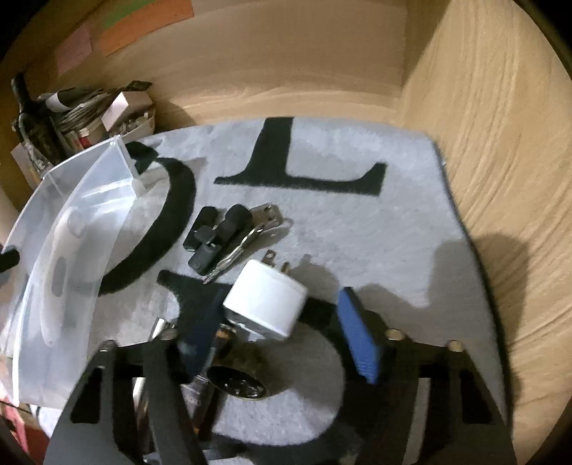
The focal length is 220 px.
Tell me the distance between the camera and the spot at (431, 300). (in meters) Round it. approx. 0.12 meters
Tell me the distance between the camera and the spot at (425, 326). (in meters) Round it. approx. 0.11 meters
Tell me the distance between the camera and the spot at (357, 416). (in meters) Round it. approx. 0.08 meters
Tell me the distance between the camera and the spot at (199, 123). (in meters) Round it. approx. 0.34 meters
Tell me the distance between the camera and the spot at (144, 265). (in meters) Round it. approx. 0.16 meters
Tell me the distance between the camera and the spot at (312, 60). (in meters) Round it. approx. 0.25 meters
